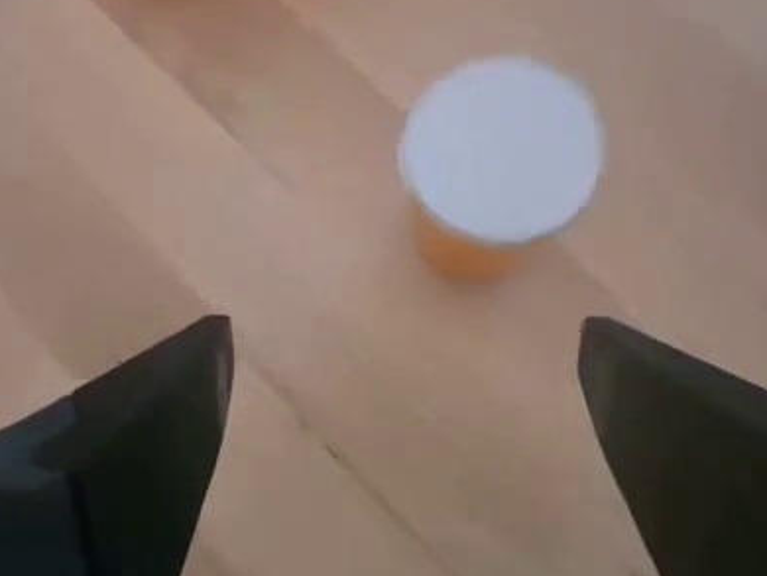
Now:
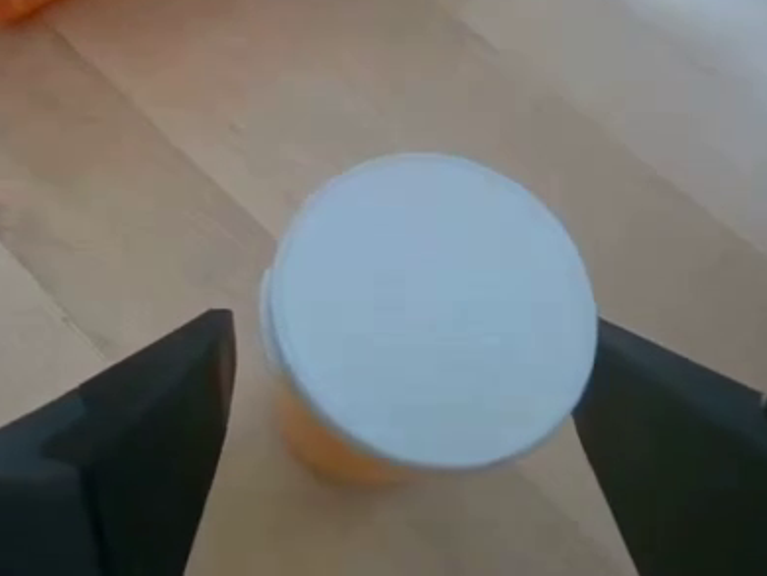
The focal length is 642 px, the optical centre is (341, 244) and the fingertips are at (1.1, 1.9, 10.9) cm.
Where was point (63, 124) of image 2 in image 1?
[240, 27]
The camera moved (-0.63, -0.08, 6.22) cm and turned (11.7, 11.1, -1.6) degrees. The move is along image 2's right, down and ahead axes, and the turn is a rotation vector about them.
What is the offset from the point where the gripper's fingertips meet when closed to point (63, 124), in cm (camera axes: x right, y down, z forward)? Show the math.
In image 1: (240, 27)
Lens distortion: small
Without the rotation = (240, 27) rotated by (-11.7, -11.1, 1.6) degrees = (119, 154)
Parallax in x = 119 - 63 = 56 px
Pixels from centre = 119 - 341 = -222 px
Depth = (focal length * move right - pixels from centre * move ahead) / parallax = (642 * (-0.63) - (-222) * 6.22) / 56 = (-404.46 - (-1380.84)) / 56 = 976.38 / 56 = 17.4 cm
Right of the camera = (x - centre x) * depth / focal length = (63 - 341) * 17.4 / 642 = -7.5 cm
Down from the camera = (y - centre y) * depth / focal length = (124 - 244) * 17.4 / 642 = -3.3 cm
Offset = (right, down, depth) - fingertips = (-7.5, -3.3, 17.4) - (1.1, 1.9, 10.9) = (-8.6, -5.2, 6.5) cm
If I closed now, would that point be between the fingertips? no
